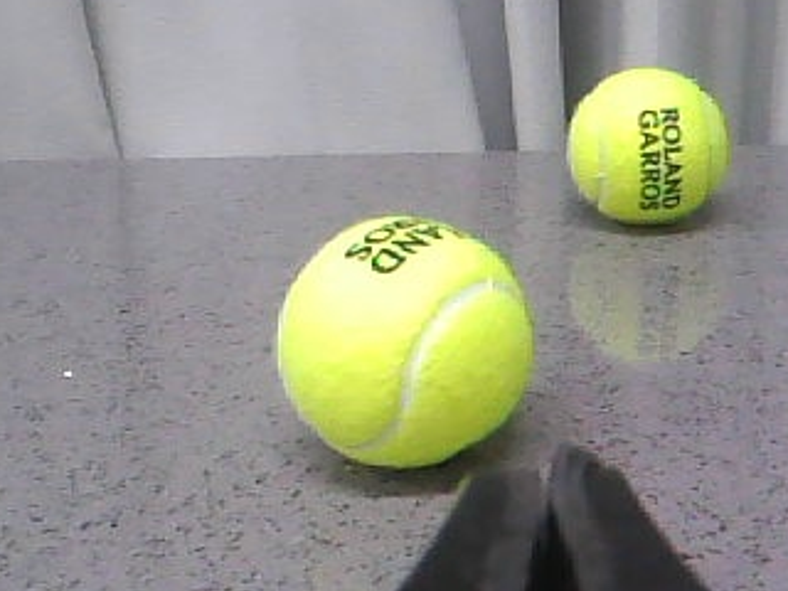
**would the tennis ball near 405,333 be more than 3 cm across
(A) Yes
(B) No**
A

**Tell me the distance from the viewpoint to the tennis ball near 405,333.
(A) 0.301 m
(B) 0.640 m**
A

